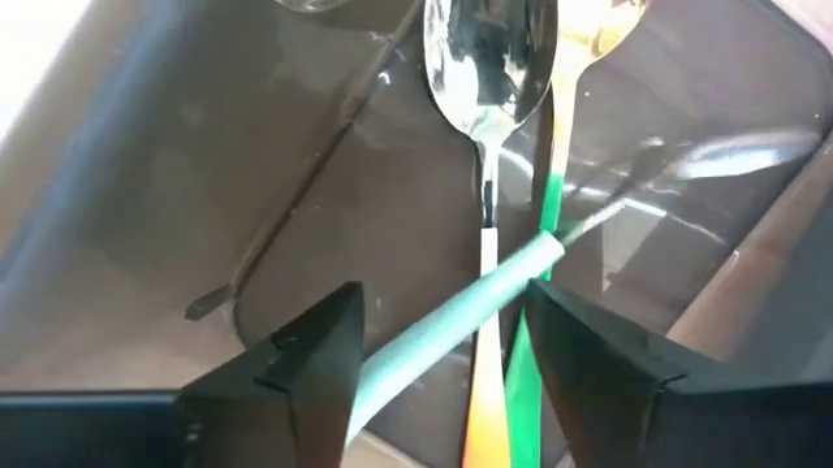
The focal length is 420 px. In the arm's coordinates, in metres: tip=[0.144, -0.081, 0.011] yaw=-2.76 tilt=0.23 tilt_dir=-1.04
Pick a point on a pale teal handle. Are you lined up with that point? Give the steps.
Pale teal handle: at (454, 312)
Spot straight below the gripper: (451, 292)
Error right in the picture ≈ 0.000 m
Error up in the picture ≈ -0.004 m
Picture right, in the arm's axes = (cos(yaw), sin(yaw)) = (cos(-2.76), sin(-2.76)) = (-0.928, -0.372)
Picture up, in the arm's axes = (-sin(yaw), cos(yaw)) = (0.372, -0.928)
Move = error right × picture right + error up × picture up = 0.000 × (-0.928, -0.372) + (-0.004) × (0.372, -0.928) = (-0.001, 0.004) m
Target = tip + move = (0.144, -0.081) + (-0.001, 0.004) = (0.143, -0.077) m
Distance to move = √((-0.001)² + 0.004²) = 0.004 m
Lined up (within 0.02 m)? 0.004 < 0.02, so yes
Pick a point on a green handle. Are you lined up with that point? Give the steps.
Green handle: at (523, 388)
Spot straight below the gripper: (451, 292)
Error right in the picture ≈ 0.023 m
Error up in the picture ≈ -0.033 m
Picture right, in the arm's axes = (cos(yaw), sin(yaw)) = (cos(-2.76), sin(-2.76)) = (-0.928, -0.372)
Picture up, in the arm's axes = (-sin(yaw), cos(yaw)) = (0.372, -0.928)
Move = error right × picture right + error up × picture up = 0.023 × (-0.928, -0.372) + (-0.033) × (0.372, -0.928) = (-0.034, 0.022) m
Target = tip + move = (0.144, -0.081) + (-0.034, 0.022) = (0.110, -0.059) m
Distance to move = √((-0.034)² + 0.022²) = 0.040 m
Lined up (within 0.02 m)? 0.040 ≥ 0.02, so no
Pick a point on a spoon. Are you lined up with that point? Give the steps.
Spoon: at (488, 59)
Spot straight below the gripper: (451, 292)
Error right in the picture ≈ 0.008 m
Error up in the picture ≈ 0.063 m
Picture right, in the arm's axes = (cos(yaw), sin(yaw)) = (cos(-2.76), sin(-2.76)) = (-0.928, -0.372)
Picture up, in the arm's axes = (-sin(yaw), cos(yaw)) = (0.372, -0.928)
Move = error right × picture right + error up × picture up = 0.008 × (-0.928, -0.372) + 0.063 × (0.372, -0.928) = (0.016, -0.061) m
Target = tip + move = (0.144, -0.081) + (0.016, -0.061) = (0.160, -0.142) m
Distance to move = √(0.016² + (-0.061)²) = 0.063 m
Lined up (within 0.02 m)? 0.063 ≥ 0.02, so no
